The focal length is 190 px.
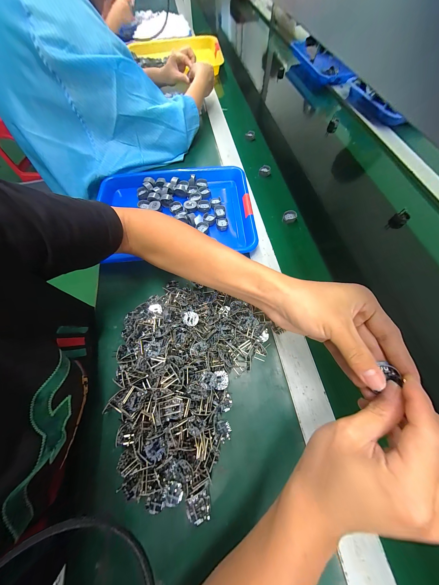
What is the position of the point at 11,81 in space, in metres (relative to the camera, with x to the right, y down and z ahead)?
(-0.424, -0.430, 0.385)

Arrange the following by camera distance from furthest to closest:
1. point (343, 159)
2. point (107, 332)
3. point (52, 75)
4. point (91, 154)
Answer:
point (343, 159)
point (91, 154)
point (52, 75)
point (107, 332)

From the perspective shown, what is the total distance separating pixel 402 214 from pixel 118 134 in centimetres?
66.7

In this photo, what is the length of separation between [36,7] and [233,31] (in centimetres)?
213.5

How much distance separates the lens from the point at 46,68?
1.164 ft

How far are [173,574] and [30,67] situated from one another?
2.639ft

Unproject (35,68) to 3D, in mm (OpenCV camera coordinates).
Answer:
(-348, -423, 358)

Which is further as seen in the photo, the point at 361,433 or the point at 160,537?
the point at 160,537

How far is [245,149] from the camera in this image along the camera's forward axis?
56.3 cm

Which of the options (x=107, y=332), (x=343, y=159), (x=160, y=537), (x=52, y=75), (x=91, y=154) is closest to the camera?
(x=160, y=537)

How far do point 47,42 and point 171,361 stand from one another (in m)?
0.60

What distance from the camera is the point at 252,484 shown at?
0.759ft

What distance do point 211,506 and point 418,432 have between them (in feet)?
0.76

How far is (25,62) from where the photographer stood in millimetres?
356

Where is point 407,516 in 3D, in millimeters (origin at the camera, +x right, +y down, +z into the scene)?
(110, 131, 110)

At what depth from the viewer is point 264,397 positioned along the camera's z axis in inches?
10.62

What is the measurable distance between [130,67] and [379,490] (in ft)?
2.27

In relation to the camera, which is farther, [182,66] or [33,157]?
[182,66]

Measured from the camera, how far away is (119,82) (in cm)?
38.6

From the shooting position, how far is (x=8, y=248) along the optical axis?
0.517 feet

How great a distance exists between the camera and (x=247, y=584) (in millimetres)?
146

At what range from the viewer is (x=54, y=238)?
18.5 centimetres

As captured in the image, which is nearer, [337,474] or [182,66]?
[337,474]
